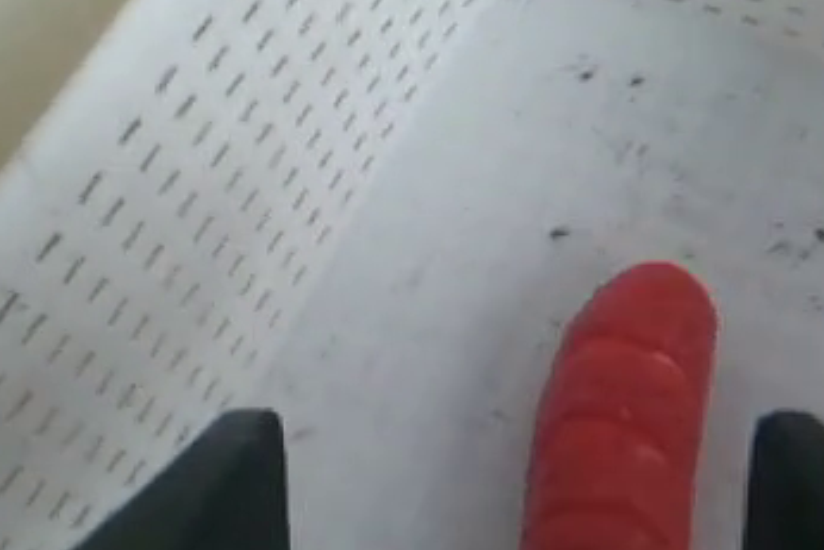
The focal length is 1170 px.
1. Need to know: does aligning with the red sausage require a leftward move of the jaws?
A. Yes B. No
B.
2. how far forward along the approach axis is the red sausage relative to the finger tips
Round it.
6 cm
